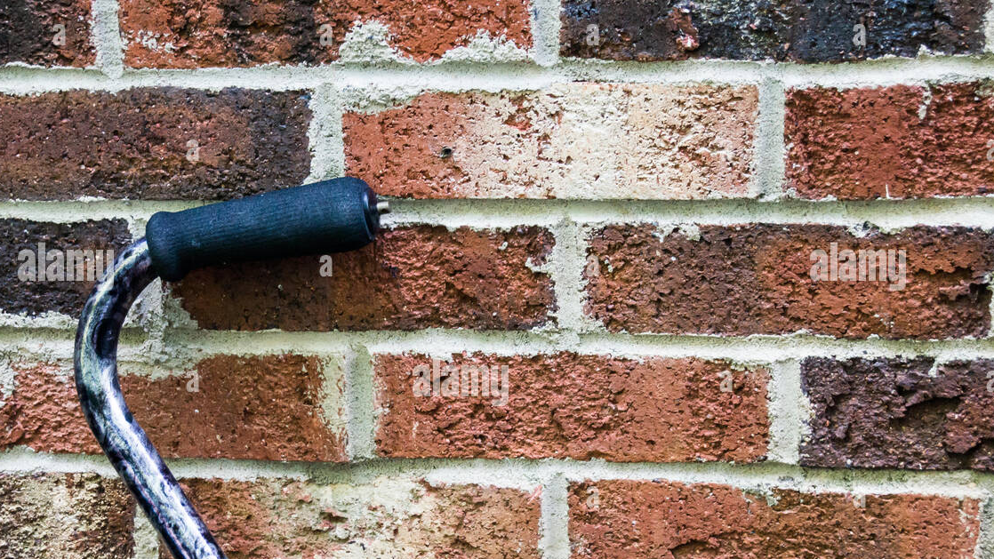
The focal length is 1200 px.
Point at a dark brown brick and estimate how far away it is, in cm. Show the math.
Pixel: (787, 283)
Endpoints: (586, 276), (988, 283)
Span in the image = √((988 − 586)² + (283 − 276)²) = 402 px
True span ≈ 20.1 cm
Distance from the camera = focal length × true span ÷ span in the image = 1200 × 20.1 ÷ 402 = 60.0 cm
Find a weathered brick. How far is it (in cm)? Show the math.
Pixel: (773, 542)
Endpoints: (569, 531), (975, 553)
Span in the image = √((975 − 569)² + (553 − 531)²) = 407 px
True span ≈ 20.8 cm
Distance from the camera = focal length × true span ÷ span in the image = 1200 × 20.8 ÷ 407 = 61.3 cm
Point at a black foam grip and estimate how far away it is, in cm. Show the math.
Pixel: (264, 227)
Endpoints: (148, 246), (375, 207)
Span in the image = √((375 − 148)² + (246 − 207)²) = 230 px
True span ≈ 10.8 cm
Distance from the camera = focal length × true span ÷ span in the image = 1200 × 10.8 ÷ 230 = 56.3 cm
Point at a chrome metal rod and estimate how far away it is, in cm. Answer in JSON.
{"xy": [182, 512], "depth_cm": 55.3}
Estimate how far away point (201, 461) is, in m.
0.63
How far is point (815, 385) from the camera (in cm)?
60.5
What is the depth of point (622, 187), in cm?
60.3
